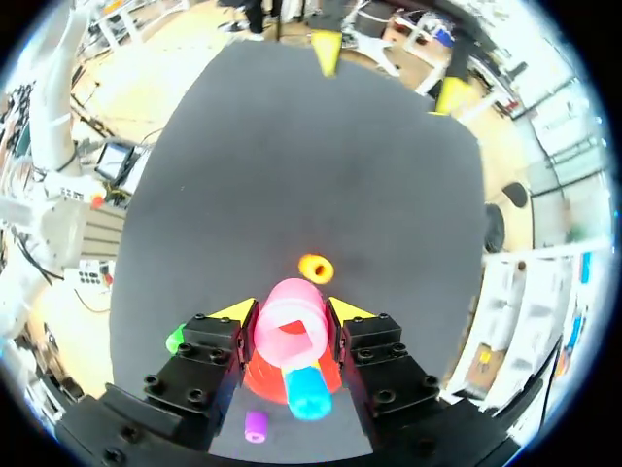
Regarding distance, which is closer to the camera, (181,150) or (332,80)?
(181,150)

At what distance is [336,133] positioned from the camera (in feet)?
0.96

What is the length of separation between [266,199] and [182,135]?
0.603 ft

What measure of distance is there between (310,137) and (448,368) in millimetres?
513

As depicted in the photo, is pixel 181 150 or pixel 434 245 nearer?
pixel 181 150

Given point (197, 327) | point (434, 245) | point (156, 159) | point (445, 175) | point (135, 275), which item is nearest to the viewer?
point (197, 327)

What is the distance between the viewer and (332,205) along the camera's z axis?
0.28m

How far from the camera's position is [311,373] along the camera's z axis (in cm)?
17.0

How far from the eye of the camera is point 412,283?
0.903 feet

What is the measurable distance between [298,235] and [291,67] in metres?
0.32

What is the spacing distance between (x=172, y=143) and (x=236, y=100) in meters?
0.13

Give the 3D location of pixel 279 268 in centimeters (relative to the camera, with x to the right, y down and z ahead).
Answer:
(-2.6, 5.2, 26.0)

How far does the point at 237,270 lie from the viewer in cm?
25.5

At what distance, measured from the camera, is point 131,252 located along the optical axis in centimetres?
23.9

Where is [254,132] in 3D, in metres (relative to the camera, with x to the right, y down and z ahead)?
(-0.068, -0.141, 0.280)

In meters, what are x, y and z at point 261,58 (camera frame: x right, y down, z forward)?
(-0.074, -0.336, 0.302)

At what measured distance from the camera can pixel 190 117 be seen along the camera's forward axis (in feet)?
0.90

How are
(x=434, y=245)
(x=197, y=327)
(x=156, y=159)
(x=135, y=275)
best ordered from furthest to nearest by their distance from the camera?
(x=434, y=245), (x=156, y=159), (x=135, y=275), (x=197, y=327)

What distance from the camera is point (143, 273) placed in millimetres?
238

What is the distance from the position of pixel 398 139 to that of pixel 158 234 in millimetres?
414

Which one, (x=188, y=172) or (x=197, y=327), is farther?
(x=188, y=172)

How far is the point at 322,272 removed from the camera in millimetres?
219

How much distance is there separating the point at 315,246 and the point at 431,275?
8.04 inches
